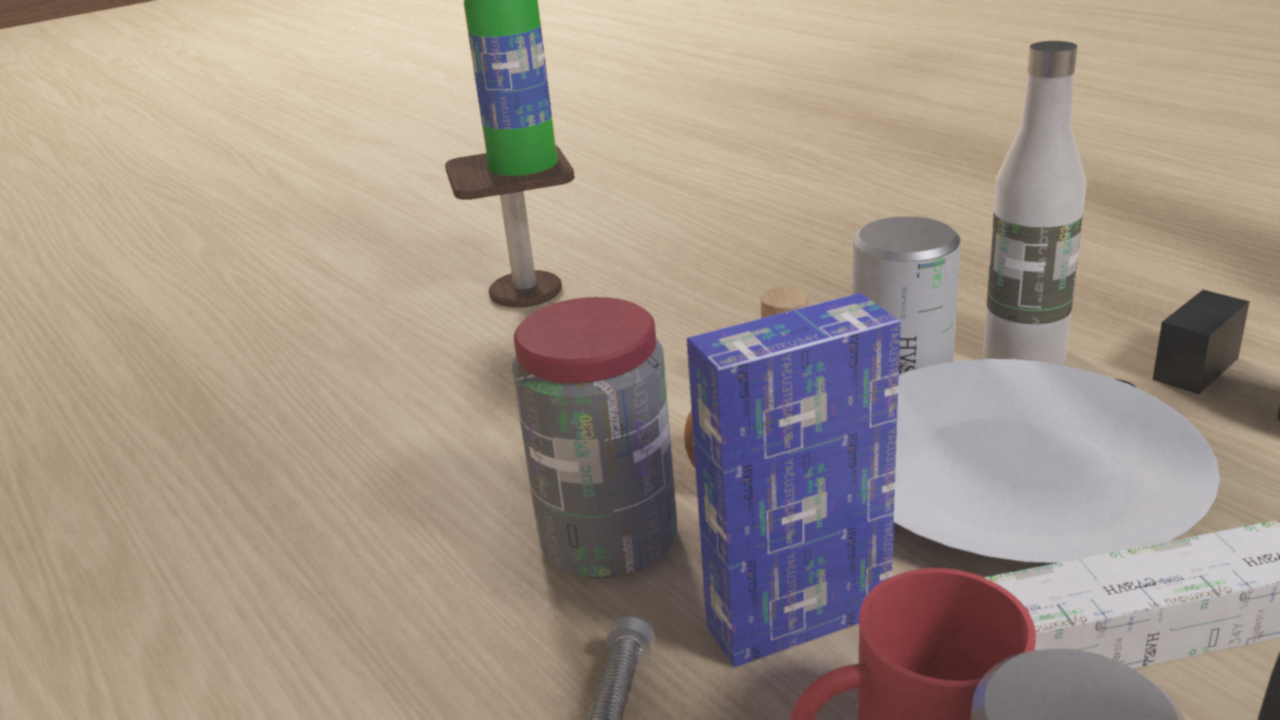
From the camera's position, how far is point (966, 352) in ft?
2.809

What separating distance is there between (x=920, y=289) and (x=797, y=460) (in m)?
0.276

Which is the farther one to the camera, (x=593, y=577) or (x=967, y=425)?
(x=967, y=425)

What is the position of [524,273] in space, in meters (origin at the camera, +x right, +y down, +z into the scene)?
(-0.103, -0.077, 0.998)

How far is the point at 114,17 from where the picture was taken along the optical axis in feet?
8.087

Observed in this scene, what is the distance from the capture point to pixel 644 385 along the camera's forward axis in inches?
23.77

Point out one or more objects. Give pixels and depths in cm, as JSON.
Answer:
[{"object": "bolt", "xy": [621, 666], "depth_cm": 56.7}]

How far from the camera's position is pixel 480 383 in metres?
0.876

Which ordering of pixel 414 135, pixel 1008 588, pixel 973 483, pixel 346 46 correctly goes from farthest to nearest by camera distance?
pixel 346 46, pixel 414 135, pixel 973 483, pixel 1008 588

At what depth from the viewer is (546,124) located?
932mm

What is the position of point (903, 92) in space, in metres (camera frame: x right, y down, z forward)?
(0.347, -0.353, 1.473)

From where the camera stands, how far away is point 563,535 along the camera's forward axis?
2.109 feet

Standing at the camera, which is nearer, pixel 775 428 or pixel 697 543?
pixel 775 428

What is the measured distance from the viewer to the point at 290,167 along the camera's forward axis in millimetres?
1405

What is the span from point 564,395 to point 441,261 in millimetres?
541

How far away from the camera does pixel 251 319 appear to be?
1015 mm

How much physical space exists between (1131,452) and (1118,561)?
158 mm

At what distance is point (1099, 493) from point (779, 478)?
0.258m
